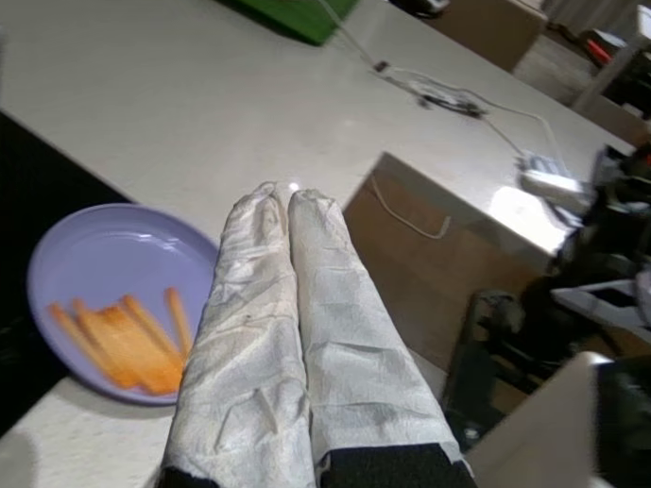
1. What is the distance between pixel (260, 75) and pixel (104, 328), measured point to point in cm?
51.4
2. Looking at this photo, would you say pixel (123, 389) is nearer to the camera than pixel (111, 73)? True or false?
True.
3. How much further from the camera does pixel (590, 145) appear to be than pixel (104, 328) in cm?
70.9
4. Distance from camera: which is greater, pixel (621, 96) or pixel (260, 75)?
pixel (621, 96)
5. Distance of pixel (111, 73) relative to pixel (503, 324) in cm?
56.5
6. Please tell me the depth of pixel (503, 324) as seen from the camera. (in cm)
75.6
